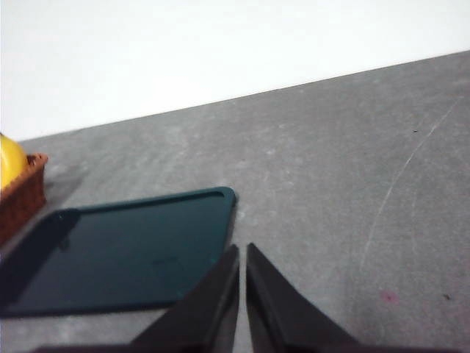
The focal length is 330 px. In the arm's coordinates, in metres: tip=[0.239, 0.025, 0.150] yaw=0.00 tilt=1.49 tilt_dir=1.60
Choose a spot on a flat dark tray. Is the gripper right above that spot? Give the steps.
Flat dark tray: pixel (125, 251)
Spot straight below the gripper: below the picture
Error right in the picture ≈ -0.159 m
Error up in the picture ≈ 0.182 m
Picture right, in the arm's axes = (cos(yaw), sin(yaw)) = (cos(0.00), sin(0.00)) = (1.000, 0.000)
Picture up, in the arm's axes = (-sin(yaw), cos(yaw)) = (0.000, 1.000)
Move = error right * picture right + error up * picture up = -0.159 * (1.000, 0.000) + 0.182 * (0.000, 1.000) = (-0.159, 0.182) m
Target = tip + move = (0.239, 0.025) + (-0.159, 0.182) = (0.080, 0.207) m
Distance to move = sqrt((-0.159)^2 + 0.182^2) = 0.242 m
Lined up (within 0.02 m)? 0.242 >= 0.02, so no
